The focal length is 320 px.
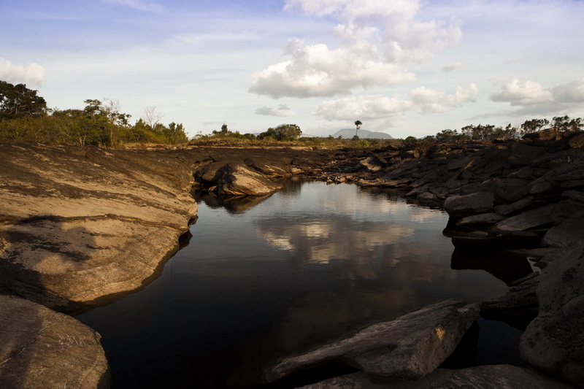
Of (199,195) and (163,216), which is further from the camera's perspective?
(199,195)

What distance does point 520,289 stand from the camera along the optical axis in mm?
9680

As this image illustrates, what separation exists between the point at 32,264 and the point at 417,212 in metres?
23.5

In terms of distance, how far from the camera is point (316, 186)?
4262 centimetres

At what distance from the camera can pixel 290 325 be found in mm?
9023

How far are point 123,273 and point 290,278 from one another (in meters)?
5.83

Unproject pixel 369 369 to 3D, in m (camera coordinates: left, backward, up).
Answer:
(-1.36, -5.68, -3.08)

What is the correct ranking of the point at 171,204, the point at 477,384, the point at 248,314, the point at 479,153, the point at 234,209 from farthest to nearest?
the point at 479,153, the point at 234,209, the point at 171,204, the point at 248,314, the point at 477,384

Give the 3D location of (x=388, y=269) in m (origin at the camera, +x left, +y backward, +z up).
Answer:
(-3.96, -13.20, -3.08)

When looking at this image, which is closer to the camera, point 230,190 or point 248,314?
point 248,314

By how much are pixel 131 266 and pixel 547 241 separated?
1750cm

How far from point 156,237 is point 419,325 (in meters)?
11.3

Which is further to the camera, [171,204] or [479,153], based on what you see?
[479,153]

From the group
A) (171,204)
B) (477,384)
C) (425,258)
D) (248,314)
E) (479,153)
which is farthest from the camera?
(479,153)

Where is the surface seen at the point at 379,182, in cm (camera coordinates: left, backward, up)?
(-1170, -4291, 165)

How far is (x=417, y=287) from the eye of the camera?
11.6 m

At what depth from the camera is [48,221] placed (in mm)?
10953

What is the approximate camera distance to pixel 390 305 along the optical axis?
1015 centimetres

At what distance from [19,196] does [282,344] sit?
34.8 feet

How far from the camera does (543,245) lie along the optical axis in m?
14.8

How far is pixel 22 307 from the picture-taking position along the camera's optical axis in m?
7.15

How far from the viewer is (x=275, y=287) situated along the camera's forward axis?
1155 centimetres

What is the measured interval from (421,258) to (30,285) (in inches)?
561
